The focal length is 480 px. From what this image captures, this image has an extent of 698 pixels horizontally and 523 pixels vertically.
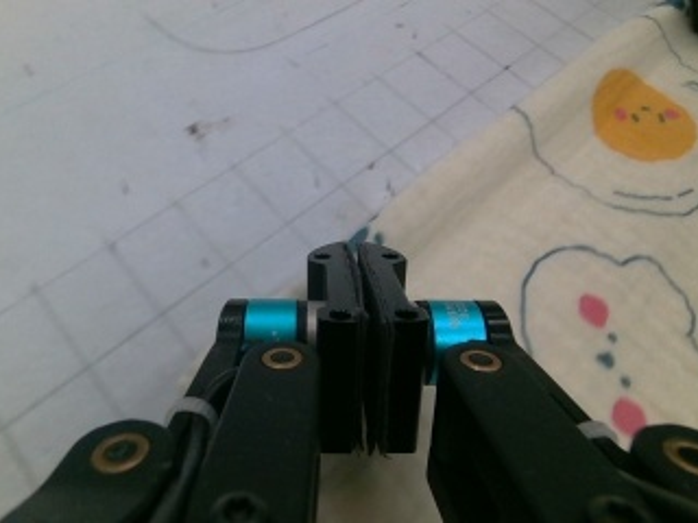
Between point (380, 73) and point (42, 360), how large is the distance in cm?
13.0

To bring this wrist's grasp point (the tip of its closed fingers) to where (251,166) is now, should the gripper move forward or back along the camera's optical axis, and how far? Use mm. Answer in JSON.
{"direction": "forward", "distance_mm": 20}

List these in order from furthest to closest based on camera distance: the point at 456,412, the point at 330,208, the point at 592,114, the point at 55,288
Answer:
the point at 592,114 → the point at 330,208 → the point at 55,288 → the point at 456,412

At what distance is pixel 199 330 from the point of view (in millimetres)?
110

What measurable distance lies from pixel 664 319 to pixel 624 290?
0.037 feet

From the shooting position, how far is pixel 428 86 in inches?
6.27

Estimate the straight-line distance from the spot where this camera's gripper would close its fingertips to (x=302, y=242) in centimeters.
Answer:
2.0

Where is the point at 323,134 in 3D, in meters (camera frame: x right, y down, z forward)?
(-0.008, -0.039, 0.143)

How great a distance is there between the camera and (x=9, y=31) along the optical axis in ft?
0.47

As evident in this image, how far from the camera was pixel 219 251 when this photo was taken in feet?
0.39

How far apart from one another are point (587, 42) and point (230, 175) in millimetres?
143

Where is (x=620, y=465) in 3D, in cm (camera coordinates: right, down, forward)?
(3.2, 2.4, 5.9)

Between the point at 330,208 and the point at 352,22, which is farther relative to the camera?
the point at 352,22

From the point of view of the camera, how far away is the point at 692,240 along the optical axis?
145mm

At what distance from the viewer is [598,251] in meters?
0.14

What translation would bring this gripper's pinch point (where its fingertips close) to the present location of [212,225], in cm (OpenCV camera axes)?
(-3.5, -1.7, 0.9)

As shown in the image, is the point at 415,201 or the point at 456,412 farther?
the point at 415,201

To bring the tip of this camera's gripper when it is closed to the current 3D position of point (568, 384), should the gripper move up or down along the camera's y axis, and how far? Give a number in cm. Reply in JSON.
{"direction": "down", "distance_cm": 2.2}

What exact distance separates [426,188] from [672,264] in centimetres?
7.2

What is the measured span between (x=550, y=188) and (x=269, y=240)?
0.09m

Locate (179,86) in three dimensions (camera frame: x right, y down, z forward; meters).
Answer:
(-0.053, -0.055, 0.144)

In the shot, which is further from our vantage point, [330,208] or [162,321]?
[330,208]

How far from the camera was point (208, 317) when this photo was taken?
111mm

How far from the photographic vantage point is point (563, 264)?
13.4 centimetres

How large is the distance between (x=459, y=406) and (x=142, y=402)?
7.1 cm

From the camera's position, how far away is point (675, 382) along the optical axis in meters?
0.12

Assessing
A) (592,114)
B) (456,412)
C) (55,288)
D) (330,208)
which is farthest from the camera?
(592,114)
